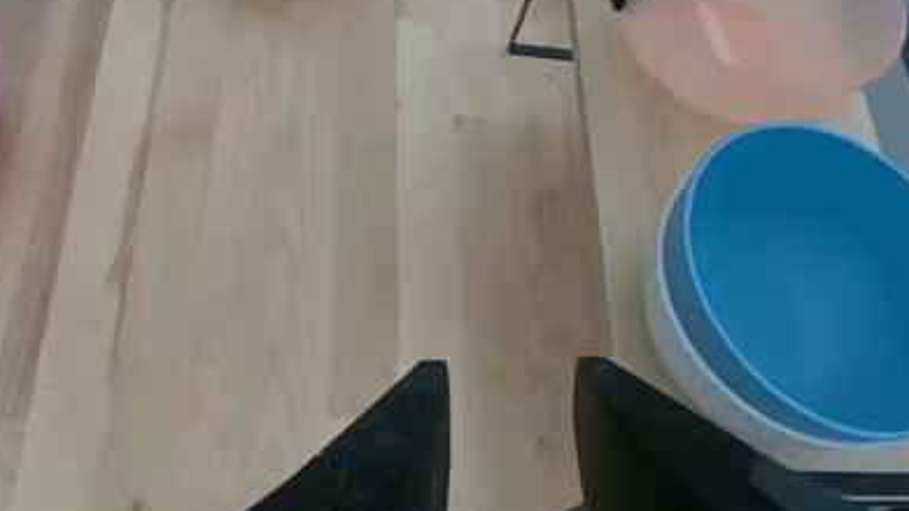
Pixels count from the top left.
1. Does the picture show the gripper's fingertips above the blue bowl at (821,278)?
No.
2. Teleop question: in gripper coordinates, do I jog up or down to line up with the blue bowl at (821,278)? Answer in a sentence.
Shift down.
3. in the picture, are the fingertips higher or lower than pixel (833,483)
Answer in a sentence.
The fingertips are higher in the picture.
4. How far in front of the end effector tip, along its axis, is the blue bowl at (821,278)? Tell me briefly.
The blue bowl at (821,278): 26.2 centimeters.
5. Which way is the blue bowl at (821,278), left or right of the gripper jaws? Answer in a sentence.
For the blue bowl at (821,278), it's right.
